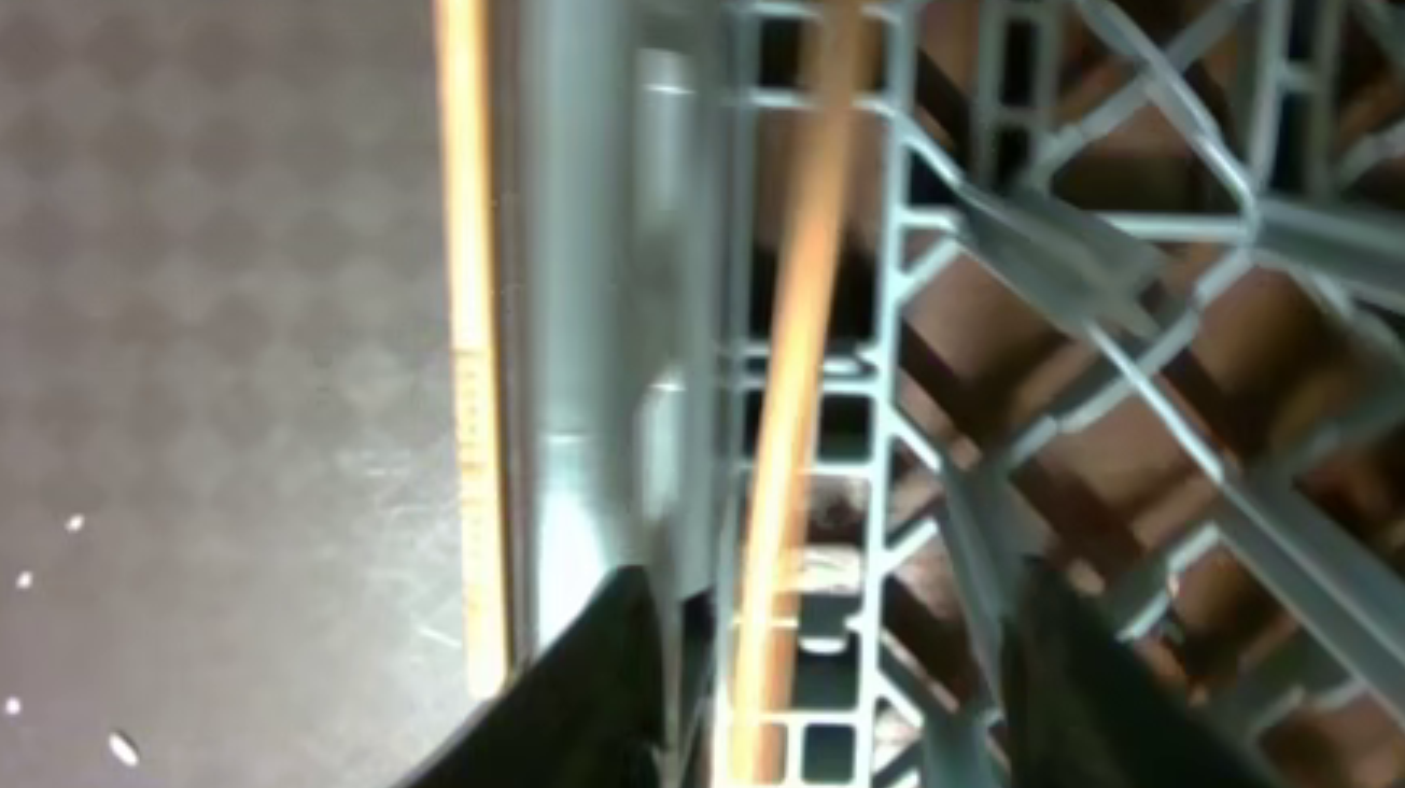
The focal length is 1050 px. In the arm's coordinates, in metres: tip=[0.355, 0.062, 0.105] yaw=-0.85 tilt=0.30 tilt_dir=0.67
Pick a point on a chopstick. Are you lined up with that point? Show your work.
Chopstick: at (809, 276)
Where the gripper would land: (807, 396)
Offset right in the image ≈ 0.000 m
Offset up in the image ≈ 0.023 m
Image right, in the arm's axes = (cos(yaw), sin(yaw)) = (cos(-0.85), sin(-0.85)) = (0.660, -0.751)
Image up, in the arm's axes = (-sin(yaw), cos(yaw)) = (0.751, 0.660)
Move = offset right × image right + offset up × image up = 0.000 × (0.660, -0.751) + 0.023 × (0.751, 0.660) = (0.017, 0.015) m
Target = tip + move = (0.355, 0.062) + (0.017, 0.015) = (0.372, 0.077) m
Length of the move = √(0.017² + 0.015²) = 0.023 m
Lined up (within 0.02 m)? 0.023 ≥ 0.02, so no
